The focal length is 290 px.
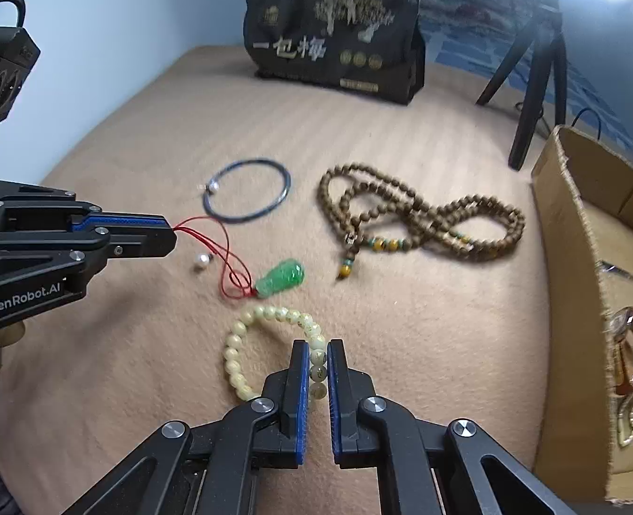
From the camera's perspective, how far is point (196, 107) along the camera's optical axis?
0.315 m

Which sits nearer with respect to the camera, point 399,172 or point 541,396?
point 541,396

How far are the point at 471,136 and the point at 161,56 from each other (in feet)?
1.859

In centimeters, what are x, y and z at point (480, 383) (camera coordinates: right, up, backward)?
(8.6, -6.4, -12.4)

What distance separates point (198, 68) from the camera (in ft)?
1.354

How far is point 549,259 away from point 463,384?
0.109 m

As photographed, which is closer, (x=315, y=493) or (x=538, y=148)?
(x=315, y=493)

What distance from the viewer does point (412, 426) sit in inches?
2.48

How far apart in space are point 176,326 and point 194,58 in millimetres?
544

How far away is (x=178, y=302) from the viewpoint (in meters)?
0.166

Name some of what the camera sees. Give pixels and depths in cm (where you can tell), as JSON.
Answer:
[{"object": "tan blanket", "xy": [417, 336], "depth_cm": 14.3}, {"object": "open cardboard box", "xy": [615, 317]}, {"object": "loose white pearl", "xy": [202, 260], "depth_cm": 17.6}, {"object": "pale yellow bead bracelet", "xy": [248, 332]}]

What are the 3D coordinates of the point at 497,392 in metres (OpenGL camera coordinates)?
(0.096, -0.070, -0.119)

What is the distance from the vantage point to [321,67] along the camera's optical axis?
0.294 meters

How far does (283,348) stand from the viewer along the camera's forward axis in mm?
145

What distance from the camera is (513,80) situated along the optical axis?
0.381m

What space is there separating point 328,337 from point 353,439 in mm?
83

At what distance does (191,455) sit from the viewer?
0.181ft

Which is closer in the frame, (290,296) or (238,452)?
(238,452)
